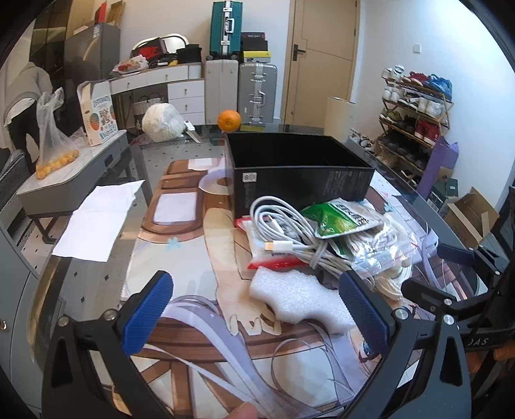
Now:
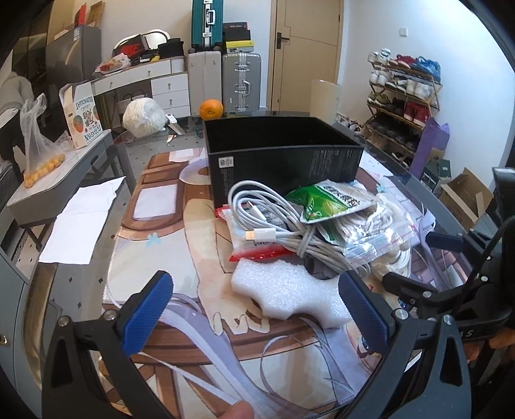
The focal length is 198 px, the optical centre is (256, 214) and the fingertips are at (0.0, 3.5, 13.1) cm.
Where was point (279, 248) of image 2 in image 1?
[293, 259]
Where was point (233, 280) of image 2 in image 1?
[251, 286]
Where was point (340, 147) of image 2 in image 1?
[353, 169]
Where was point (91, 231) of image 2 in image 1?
[109, 230]
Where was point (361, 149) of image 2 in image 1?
[373, 170]
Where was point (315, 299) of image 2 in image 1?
[324, 306]
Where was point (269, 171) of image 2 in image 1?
[287, 187]
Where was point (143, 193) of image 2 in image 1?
[163, 198]
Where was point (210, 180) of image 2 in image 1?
[230, 192]
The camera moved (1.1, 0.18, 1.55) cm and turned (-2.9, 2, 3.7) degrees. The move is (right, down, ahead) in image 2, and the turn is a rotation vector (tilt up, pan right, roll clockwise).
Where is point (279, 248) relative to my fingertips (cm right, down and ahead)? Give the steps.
Match in image 1: (293, 259)
Lens distortion: small
With the camera's turn undone = (293, 259) rotated by (2.9, -2, -3.7) degrees = (288, 246)
Parallax in x = 288 - 279 = 9 px, too small to triangulate
Depth by eye: about 15.6 cm
Right of the camera = (x - centre x) * depth / focal length = (279 - 256) * 15.6 / 198 = 1.8 cm
Down from the camera = (y - centre y) * depth / focal length = (248 - 214) * 15.6 / 198 = 2.7 cm
Offset = (right, down, depth) - fingertips = (1.8, 2.7, 15.6) - (0.0, 3.5, 13.1) = (1.8, -0.8, 2.5) cm
Is that point where the fingertips would close? no
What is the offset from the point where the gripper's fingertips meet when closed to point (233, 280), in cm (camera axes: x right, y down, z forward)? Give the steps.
Match in image 1: (251, 286)
Lens distortion: too large to triangulate
Depth by eye: about 13.5 cm
Right of the camera: about -1.7 cm
Down from the camera: about 4.7 cm
Offset = (right, down, depth) - fingertips = (-1.7, 4.7, 13.5) - (0.0, 3.5, 13.1) = (-1.7, 1.2, 0.4) cm
Is that point where the fingertips would close? maybe
